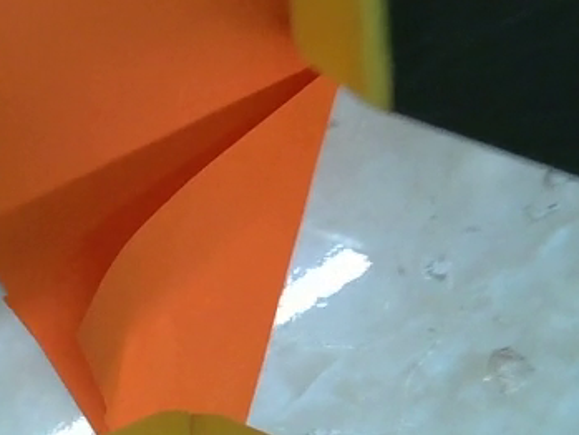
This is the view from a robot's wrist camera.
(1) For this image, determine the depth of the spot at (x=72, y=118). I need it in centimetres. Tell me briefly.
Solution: 13.8 centimetres or so.
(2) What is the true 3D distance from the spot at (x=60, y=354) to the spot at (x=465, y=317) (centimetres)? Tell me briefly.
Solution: The distance is about 11.3 centimetres.
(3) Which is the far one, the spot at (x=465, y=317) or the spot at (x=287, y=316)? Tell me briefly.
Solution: The spot at (x=465, y=317), it's more distant.
